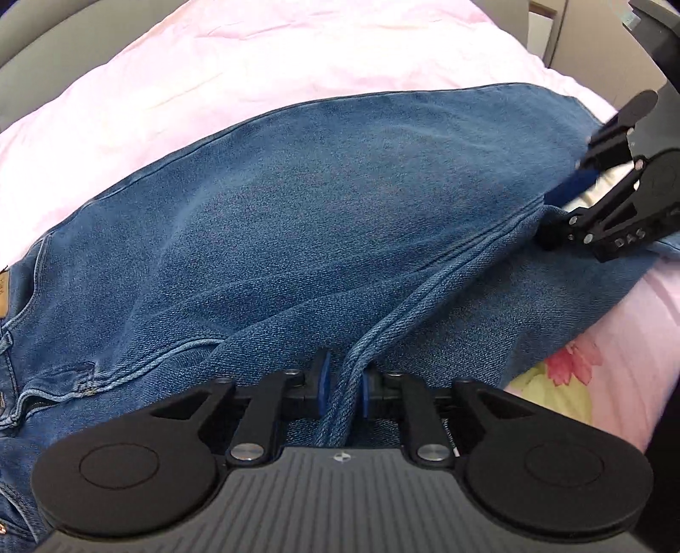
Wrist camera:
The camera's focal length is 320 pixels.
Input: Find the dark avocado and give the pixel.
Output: There isn't a dark avocado in this view.
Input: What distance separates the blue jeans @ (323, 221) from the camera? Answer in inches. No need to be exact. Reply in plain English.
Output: Along the camera's viewing axis, the blue jeans @ (323, 221) is 8 inches out.
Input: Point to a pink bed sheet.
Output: (238, 64)
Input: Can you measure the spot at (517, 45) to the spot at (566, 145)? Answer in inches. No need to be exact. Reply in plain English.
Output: Measured point to point, the spot at (517, 45) and the spot at (566, 145) are 15 inches apart.
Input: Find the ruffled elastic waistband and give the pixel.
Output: I can't tell, because I don't see any ruffled elastic waistband.
